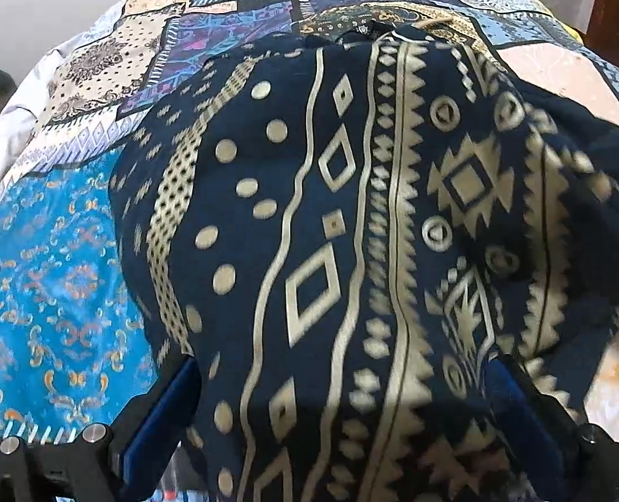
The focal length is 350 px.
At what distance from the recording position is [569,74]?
0.21 metres

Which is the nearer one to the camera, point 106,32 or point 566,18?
point 106,32

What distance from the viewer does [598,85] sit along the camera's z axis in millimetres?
197

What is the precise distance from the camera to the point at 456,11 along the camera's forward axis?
264 mm

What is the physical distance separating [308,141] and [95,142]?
11.28 inches

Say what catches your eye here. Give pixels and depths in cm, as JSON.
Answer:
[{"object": "patchwork bedspread", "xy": [60, 266], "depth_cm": 24.0}]

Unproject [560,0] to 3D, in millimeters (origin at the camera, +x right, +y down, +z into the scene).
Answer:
(1364, -1467, 1213)

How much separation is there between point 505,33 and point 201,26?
0.42 meters

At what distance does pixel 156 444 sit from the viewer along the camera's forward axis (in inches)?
2.83

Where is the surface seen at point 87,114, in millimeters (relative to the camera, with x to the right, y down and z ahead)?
(-272, -165, 340)

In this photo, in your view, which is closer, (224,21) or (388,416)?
(388,416)

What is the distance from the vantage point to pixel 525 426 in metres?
0.07

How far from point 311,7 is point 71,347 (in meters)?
0.52

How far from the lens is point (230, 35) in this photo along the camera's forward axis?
0.42 metres

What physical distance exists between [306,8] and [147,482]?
56.5 centimetres

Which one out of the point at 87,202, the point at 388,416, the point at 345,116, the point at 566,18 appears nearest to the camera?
the point at 388,416

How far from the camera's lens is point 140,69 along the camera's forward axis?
37.7 cm

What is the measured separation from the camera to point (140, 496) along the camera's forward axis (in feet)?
0.19
